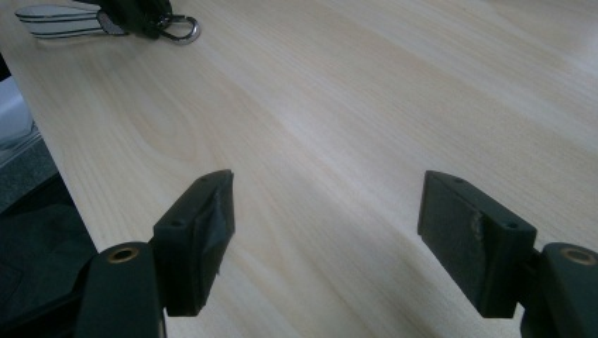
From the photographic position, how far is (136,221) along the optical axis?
6.01 inches

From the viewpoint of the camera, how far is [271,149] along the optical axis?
15.8 centimetres

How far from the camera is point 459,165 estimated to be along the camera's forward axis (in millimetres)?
138

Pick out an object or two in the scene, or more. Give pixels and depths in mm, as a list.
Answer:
- striped strap (59, 20): 225 mm

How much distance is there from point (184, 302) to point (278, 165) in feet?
0.299

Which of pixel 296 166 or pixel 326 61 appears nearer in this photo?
pixel 296 166

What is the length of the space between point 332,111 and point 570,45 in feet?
0.414

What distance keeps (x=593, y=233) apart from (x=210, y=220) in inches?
5.56

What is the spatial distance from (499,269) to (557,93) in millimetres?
126

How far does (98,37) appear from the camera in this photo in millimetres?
229

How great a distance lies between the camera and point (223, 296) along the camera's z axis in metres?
0.129

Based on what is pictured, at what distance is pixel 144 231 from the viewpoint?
0.150 m

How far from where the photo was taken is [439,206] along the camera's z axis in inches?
3.47

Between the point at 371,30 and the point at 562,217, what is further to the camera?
the point at 371,30

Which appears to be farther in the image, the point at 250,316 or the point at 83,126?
the point at 83,126

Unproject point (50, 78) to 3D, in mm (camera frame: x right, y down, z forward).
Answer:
(-178, -65, 218)

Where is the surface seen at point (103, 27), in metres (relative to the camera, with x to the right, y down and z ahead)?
(-0.140, -0.102, 0.218)

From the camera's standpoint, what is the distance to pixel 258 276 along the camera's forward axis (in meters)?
0.130
